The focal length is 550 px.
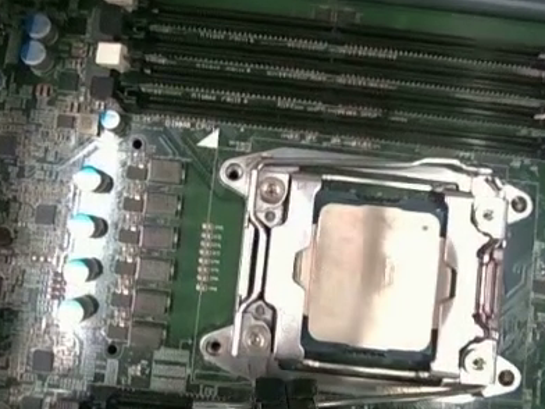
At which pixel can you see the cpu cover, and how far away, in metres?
(273,253), 0.173 metres

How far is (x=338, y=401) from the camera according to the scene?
17.3 centimetres

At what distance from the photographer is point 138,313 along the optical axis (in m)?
0.172

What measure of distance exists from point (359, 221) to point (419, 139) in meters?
0.035

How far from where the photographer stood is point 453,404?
0.179m

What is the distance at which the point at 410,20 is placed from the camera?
0.183 meters

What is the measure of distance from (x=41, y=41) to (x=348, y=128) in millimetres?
102

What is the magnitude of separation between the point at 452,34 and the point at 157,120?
0.102 metres

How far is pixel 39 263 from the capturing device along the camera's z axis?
17.3cm

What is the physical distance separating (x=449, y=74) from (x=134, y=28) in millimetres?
103

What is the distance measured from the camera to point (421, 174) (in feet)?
0.596

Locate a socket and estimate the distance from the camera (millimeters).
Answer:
(389,376), 175 millimeters

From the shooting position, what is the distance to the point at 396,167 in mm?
181

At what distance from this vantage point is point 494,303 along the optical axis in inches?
6.96

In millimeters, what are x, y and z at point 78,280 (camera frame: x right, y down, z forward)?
(-59, 23, 166)

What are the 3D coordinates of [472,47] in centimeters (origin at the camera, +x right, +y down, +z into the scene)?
(6.6, -5.2, 18.4)
